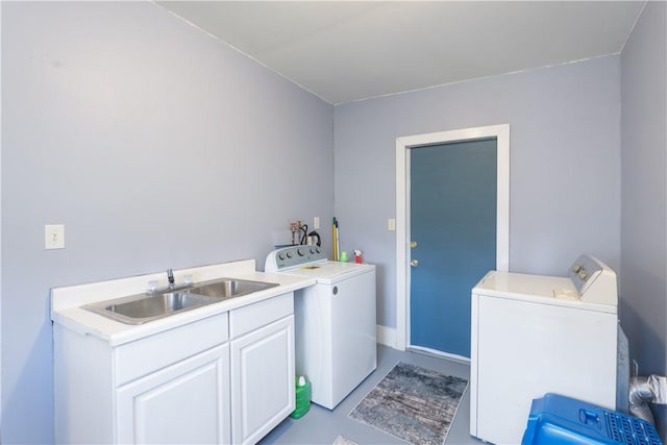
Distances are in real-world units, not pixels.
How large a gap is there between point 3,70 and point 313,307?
1875 millimetres

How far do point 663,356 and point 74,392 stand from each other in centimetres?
260

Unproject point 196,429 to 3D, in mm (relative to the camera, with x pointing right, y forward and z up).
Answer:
(-599, 1373, -906)

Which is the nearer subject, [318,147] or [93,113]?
[93,113]

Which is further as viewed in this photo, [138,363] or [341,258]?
[341,258]

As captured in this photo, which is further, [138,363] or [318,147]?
[318,147]

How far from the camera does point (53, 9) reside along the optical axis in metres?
1.38

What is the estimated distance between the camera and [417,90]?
2.89m

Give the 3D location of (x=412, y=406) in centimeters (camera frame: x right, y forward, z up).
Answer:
(54, 216, -127)

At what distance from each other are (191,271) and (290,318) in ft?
2.18

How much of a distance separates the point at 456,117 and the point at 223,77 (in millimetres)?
1916

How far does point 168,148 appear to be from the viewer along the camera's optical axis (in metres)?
1.81

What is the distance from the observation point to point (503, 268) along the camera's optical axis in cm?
255

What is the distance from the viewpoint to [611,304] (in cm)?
148

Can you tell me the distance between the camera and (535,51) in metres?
2.19

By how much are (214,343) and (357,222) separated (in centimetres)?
204

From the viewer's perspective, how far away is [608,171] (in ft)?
7.34

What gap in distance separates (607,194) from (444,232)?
118 cm

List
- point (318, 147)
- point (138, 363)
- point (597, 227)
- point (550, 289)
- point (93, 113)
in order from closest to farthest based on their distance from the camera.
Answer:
point (138, 363) → point (93, 113) → point (550, 289) → point (597, 227) → point (318, 147)

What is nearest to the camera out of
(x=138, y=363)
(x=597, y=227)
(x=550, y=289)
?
(x=138, y=363)

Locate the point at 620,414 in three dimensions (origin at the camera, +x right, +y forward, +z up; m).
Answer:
(1.27, 1.39, -0.85)

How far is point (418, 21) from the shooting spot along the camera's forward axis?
73.6 inches

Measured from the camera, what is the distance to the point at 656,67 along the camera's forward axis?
5.20ft
